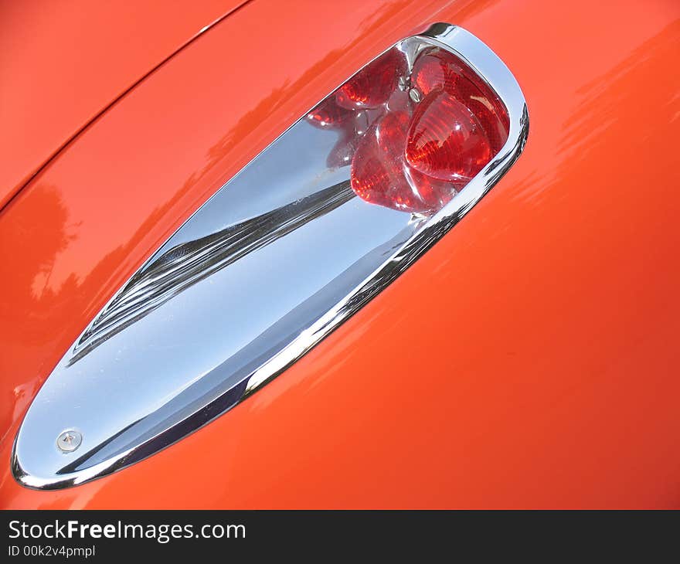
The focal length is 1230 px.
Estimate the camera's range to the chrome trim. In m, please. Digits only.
0.551
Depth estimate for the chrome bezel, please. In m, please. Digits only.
0.516
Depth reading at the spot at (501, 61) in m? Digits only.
0.538
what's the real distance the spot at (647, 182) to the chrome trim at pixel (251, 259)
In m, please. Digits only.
0.178
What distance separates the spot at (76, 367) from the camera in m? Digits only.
0.531
